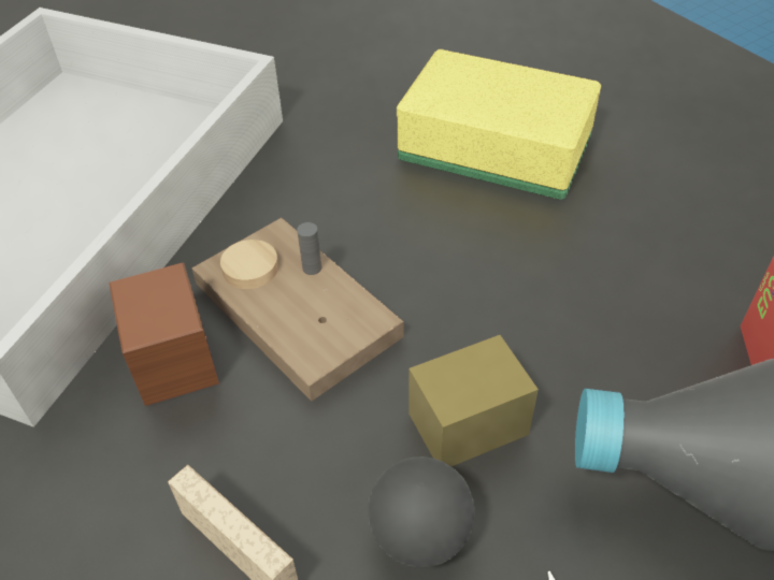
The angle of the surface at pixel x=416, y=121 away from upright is 0 degrees.
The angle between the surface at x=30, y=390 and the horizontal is 90 degrees.
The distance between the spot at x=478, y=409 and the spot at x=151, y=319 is 5.6 in.
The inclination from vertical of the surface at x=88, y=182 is 90 degrees.
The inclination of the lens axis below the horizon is 48 degrees.
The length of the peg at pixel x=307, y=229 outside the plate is 1.0 in.
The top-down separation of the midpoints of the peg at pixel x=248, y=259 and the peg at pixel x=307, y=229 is 1.2 in.
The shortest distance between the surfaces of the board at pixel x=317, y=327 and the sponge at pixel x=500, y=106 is 3.4 in.
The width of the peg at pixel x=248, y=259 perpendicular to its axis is 1.1 in.
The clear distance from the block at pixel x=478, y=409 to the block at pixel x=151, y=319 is 3.4 in.
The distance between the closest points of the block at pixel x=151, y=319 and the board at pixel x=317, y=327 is 0.4 in.
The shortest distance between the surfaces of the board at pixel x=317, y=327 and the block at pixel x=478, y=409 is 1.3 in.
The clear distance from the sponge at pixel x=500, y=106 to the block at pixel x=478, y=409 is 5.2 in.
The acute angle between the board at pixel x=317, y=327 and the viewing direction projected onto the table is 40 degrees.
